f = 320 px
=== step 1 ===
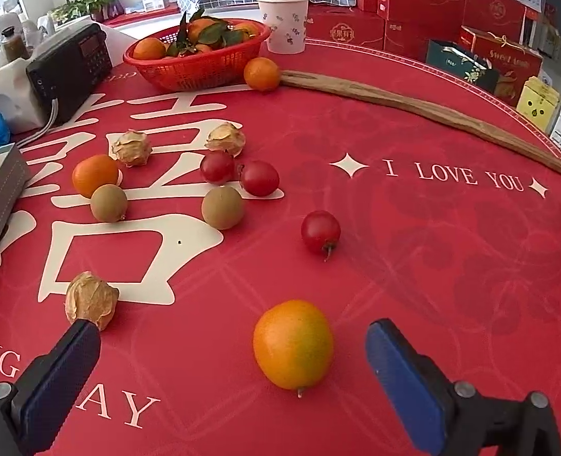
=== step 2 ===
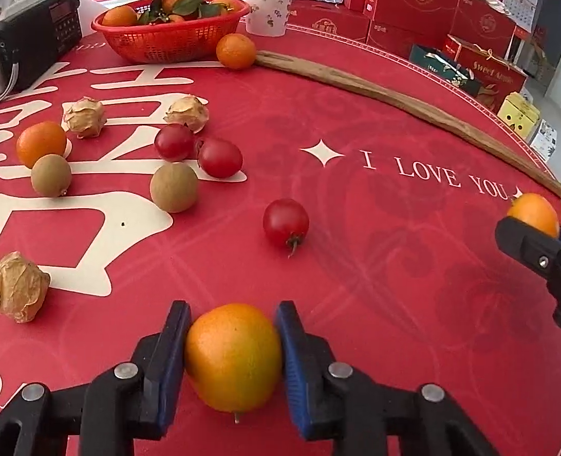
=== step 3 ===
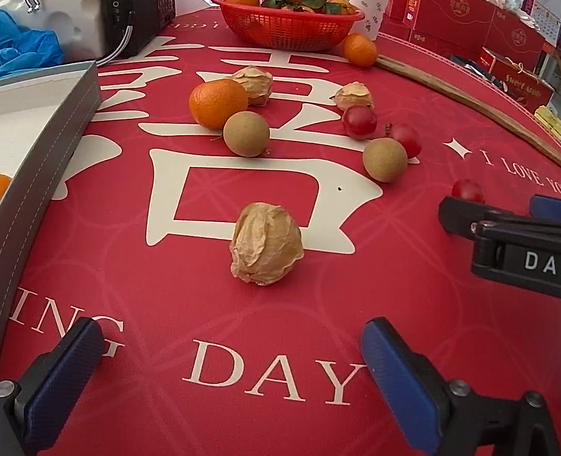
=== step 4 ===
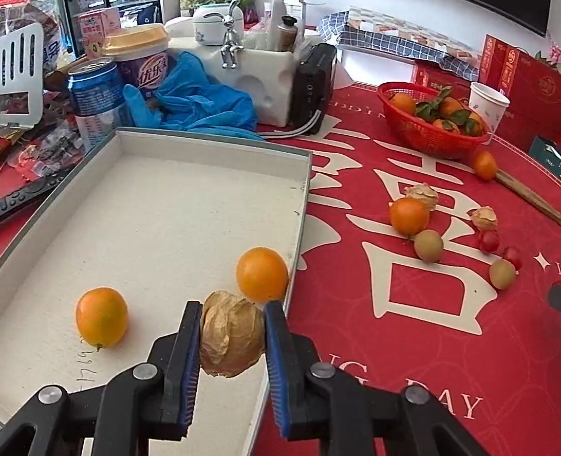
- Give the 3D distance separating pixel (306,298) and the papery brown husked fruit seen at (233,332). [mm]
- 121 mm
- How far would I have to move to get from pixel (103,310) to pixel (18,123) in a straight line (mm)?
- 325 mm
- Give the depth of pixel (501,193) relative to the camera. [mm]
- 337 mm
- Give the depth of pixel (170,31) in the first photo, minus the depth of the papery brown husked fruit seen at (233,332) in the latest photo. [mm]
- 249 mm
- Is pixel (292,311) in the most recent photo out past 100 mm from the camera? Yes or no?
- Yes
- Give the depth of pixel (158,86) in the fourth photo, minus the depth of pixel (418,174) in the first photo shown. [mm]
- 105 mm
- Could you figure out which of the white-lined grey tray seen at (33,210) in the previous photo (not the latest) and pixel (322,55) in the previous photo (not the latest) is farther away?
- Pixel (322,55) in the previous photo (not the latest)
